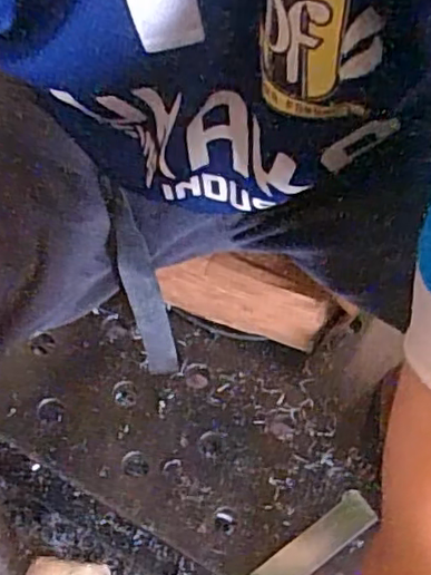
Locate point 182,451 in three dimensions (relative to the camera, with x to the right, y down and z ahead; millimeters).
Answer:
(-32, 160, 631)

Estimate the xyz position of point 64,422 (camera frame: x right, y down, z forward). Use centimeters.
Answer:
(-14.7, 13.2, 63.4)

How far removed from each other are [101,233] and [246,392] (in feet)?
0.81

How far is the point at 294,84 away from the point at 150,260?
27.4 centimetres

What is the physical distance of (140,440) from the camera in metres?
0.63

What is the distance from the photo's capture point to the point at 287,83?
0.25 m

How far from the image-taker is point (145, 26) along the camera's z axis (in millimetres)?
270

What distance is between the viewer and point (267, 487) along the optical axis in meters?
0.61

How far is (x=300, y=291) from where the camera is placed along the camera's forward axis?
1.904 ft

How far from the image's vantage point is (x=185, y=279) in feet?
2.02

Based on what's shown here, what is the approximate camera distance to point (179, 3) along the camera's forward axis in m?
0.26

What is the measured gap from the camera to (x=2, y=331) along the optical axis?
1.597ft

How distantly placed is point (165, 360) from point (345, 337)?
218mm

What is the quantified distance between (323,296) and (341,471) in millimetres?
177

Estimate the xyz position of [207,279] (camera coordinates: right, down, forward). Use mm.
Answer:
(-7, -4, 606)

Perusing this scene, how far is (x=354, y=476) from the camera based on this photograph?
0.62 meters

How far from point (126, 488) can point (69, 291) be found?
0.21 m

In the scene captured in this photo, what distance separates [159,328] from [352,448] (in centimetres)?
23.9
